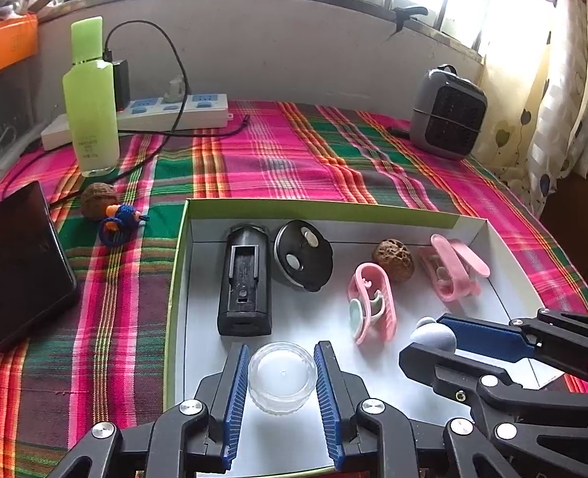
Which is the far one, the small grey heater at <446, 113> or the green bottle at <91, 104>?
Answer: small grey heater
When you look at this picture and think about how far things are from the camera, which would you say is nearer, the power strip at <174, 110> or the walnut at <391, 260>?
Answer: walnut
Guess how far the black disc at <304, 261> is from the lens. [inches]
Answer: 6.5
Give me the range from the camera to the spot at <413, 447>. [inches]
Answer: 2.2
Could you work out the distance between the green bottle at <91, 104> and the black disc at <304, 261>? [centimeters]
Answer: 22.5
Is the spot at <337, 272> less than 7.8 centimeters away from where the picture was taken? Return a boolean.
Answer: false
